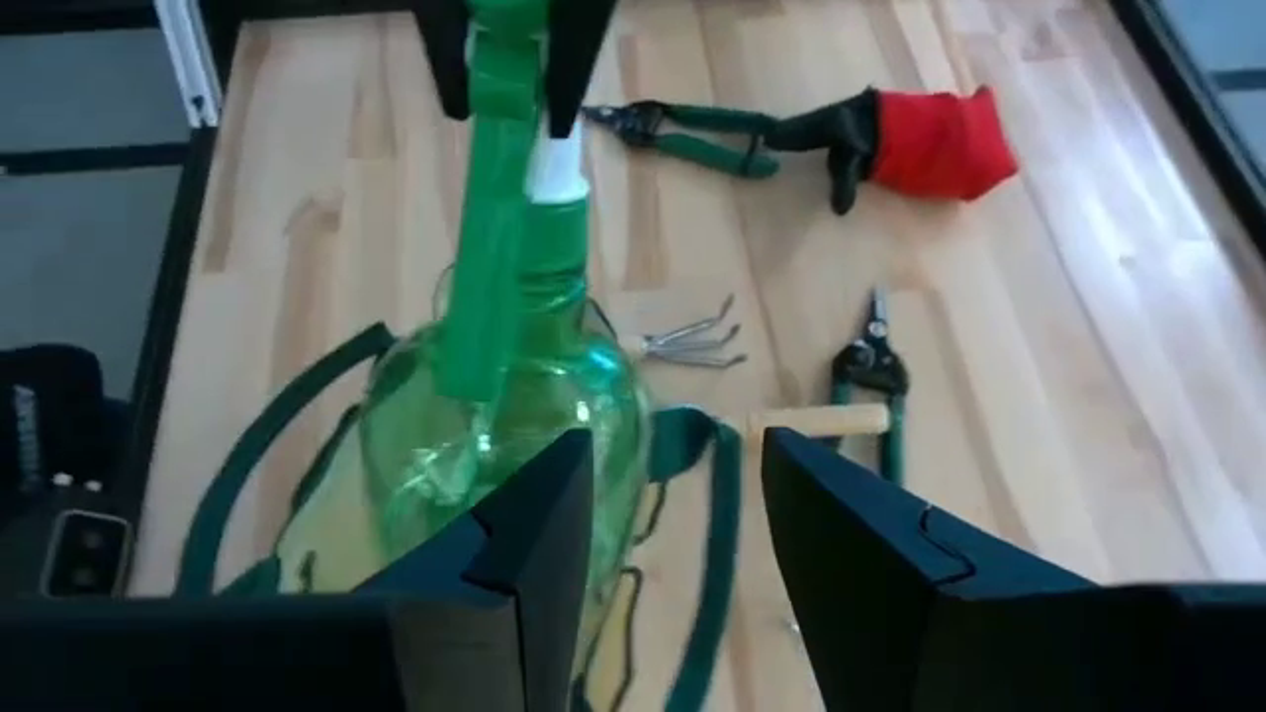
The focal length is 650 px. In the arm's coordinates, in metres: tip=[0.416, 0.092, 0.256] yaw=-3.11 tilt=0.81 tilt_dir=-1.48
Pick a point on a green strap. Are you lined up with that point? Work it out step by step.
Green strap: at (721, 525)
Where the gripper would land, going straight down: (675, 600)
Error right in the image ≈ 0.015 m
Error up in the image ≈ 0.016 m
Image right, in the arm's axes = (cos(yaw), sin(yaw)) = (cos(-3.11), sin(-3.11)) = (-1.000, -0.032)
Image up, in the arm's axes = (-sin(yaw), cos(yaw)) = (0.032, -1.000)
Move = error right × image right + error up × image up = 0.015 × (-1.000, -0.032) + 0.016 × (0.032, -1.000) = (-0.014, -0.016) m
New position = tip + move = (0.416, 0.092) + (-0.014, -0.016) = (0.402, 0.076) m
Distance to move = √((-0.014)² + (-0.016)²) = 0.021 m
Lined up (within 0.02 m)? 0.021 ≥ 0.02, so no
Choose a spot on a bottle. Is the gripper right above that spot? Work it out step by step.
Bottle: at (519, 418)
Where the gripper would land, going straight down: (675, 600)
Error right in the image ≈ -0.038 m
Error up in the image ≈ 0.020 m
Image right, in the arm's axes = (cos(yaw), sin(yaw)) = (cos(-3.11), sin(-3.11)) = (-1.000, -0.032)
Image up, in the arm's axes = (-sin(yaw), cos(yaw)) = (0.032, -1.000)
Move = error right × image right + error up × image up = -0.038 × (-1.000, -0.032) + 0.020 × (0.032, -1.000) = (0.039, -0.019) m
New position = tip + move = (0.416, 0.092) + (0.039, -0.019) = (0.455, 0.073) m
Distance to move = √(0.039² + (-0.019)²) = 0.043 m
Lined up (within 0.02 m)? 0.043 ≥ 0.02, so no
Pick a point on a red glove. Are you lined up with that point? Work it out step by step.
Red glove: at (930, 139)
Where the gripper would land, going straight down: (675, 600)
Error right in the image ≈ 0.174 m
Error up in the image ≈ 0.282 m
Image right, in the arm's axes = (cos(yaw), sin(yaw)) = (cos(-3.11), sin(-3.11)) = (-1.000, -0.032)
Image up, in the arm's axes = (-sin(yaw), cos(yaw)) = (0.032, -1.000)
Move = error right × image right + error up × image up = 0.174 × (-1.000, -0.032) + 0.282 × (0.032, -1.000) = (-0.165, -0.288) m
New position = tip + move = (0.416, 0.092) + (-0.165, -0.288) = (0.251, -0.196) m
Distance to move = √((-0.165)² + (-0.288)²) = 0.332 m
Lined up (within 0.02 m)? 0.332 ≥ 0.02, so no
